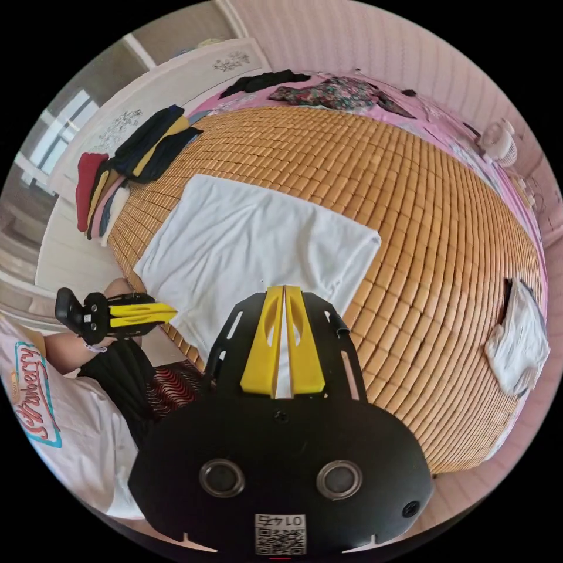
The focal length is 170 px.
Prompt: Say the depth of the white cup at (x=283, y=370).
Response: I can't answer that: there isn't a white cup in the photo.

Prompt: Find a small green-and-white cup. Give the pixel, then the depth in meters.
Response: I can't find the small green-and-white cup in this picture.

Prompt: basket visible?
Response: No.

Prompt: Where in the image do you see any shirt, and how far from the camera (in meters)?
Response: (x=246, y=246), 0.299 m

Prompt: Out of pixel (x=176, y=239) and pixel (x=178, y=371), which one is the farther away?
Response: Pixel (x=178, y=371) is the more distant one.

